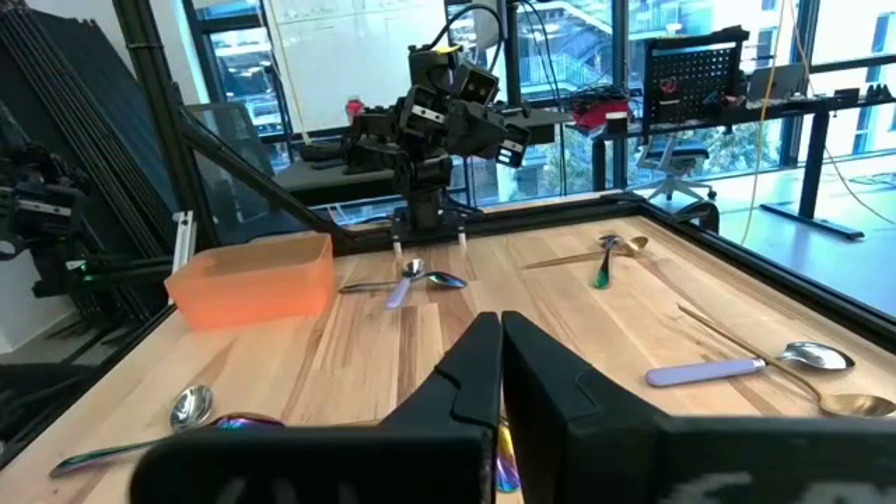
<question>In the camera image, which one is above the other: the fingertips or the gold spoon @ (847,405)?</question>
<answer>the fingertips</answer>
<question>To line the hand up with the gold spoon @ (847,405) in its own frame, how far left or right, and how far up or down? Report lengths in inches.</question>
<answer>10.4 in right, then 6.1 in down</answer>
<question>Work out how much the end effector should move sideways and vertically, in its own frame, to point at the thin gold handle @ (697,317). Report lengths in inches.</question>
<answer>9.1 in right, then 6.4 in down</answer>
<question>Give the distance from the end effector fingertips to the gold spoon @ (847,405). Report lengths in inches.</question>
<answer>13.7 in</answer>
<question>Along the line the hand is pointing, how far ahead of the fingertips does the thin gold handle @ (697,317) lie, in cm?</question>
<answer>30.8 cm</answer>
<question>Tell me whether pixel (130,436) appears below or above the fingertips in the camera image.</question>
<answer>below</answer>
